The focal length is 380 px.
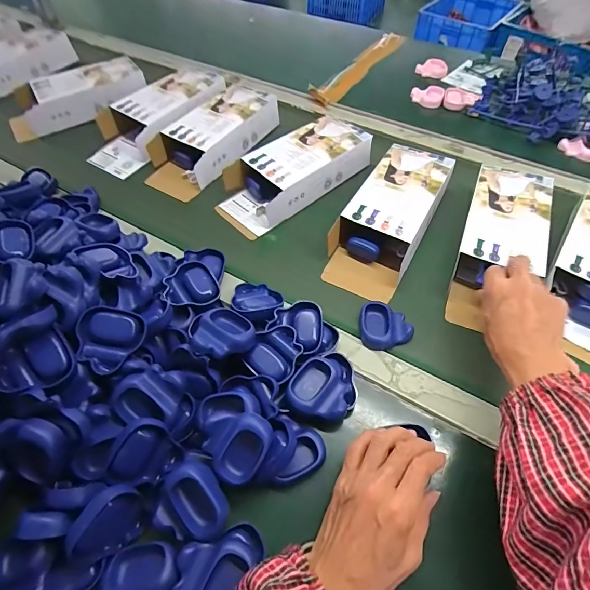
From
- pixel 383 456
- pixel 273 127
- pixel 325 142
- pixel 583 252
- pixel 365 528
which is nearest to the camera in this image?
pixel 365 528

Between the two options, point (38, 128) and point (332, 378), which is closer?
point (332, 378)

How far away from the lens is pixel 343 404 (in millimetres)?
376

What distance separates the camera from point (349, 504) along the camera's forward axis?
0.307 m

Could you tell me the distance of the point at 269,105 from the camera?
25.05 inches

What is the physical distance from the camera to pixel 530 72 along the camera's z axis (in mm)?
725

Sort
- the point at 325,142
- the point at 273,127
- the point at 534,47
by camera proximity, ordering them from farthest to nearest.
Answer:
the point at 534,47, the point at 273,127, the point at 325,142

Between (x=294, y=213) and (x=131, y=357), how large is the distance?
0.303m

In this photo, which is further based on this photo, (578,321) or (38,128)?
(38,128)

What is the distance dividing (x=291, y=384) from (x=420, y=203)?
11.54 inches

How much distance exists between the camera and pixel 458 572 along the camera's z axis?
1.247 ft

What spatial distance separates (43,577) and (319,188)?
1.717 ft

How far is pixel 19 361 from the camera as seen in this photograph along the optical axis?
337 mm

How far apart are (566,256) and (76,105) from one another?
76.4cm

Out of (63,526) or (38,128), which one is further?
(38,128)

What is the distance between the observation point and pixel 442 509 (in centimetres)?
40.9

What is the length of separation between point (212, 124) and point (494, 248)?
1.447ft

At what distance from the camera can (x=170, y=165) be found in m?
0.597

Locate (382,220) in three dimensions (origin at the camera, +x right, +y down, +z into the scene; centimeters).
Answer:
(11.1, -9.4, 48.1)

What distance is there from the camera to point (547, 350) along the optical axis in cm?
32.4

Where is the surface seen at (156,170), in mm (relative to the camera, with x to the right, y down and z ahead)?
(-217, -196, 595)

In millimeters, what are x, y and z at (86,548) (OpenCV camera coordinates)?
(-166, 202, 303)

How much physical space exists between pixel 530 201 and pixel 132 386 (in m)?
0.527
